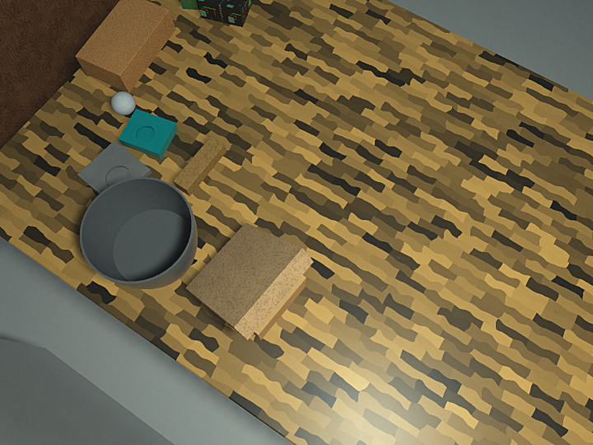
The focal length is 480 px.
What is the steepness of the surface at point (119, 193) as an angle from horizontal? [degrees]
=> 86
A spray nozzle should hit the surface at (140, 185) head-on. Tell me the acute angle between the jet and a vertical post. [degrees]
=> 87
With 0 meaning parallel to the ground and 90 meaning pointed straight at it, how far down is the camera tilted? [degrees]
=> 70
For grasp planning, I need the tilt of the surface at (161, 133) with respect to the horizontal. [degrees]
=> 0
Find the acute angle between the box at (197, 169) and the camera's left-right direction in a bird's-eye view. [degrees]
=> 56
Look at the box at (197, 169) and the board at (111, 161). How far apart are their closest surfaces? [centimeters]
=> 5.4
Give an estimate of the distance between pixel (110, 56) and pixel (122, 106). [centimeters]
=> 9.9
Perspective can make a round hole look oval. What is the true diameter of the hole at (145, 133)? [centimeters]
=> 3.4
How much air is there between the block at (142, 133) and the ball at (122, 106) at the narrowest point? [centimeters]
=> 0.5
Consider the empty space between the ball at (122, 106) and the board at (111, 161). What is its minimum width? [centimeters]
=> 5.2
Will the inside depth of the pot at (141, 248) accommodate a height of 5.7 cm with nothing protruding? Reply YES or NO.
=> YES.
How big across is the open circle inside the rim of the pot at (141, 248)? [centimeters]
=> 16.1
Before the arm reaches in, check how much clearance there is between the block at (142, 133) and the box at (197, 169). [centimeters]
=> 5.7
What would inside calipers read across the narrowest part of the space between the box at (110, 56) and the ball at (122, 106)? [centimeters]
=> 1.5
